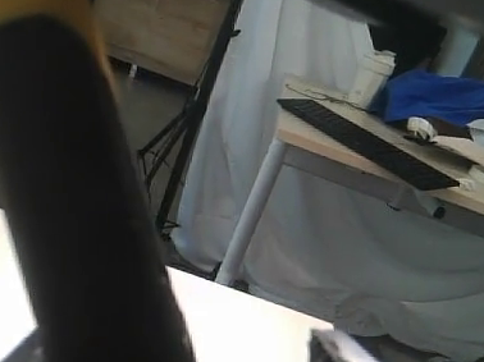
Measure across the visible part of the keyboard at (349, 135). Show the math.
Actual size ≈ 40.5 cm
Opposite edges: (283, 98), (443, 188)
Apparent size = √((443 − 283)² + (188 − 98)²) = 184 px
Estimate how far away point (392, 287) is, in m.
2.040
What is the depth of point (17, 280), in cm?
53.6
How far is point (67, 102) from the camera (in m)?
0.065
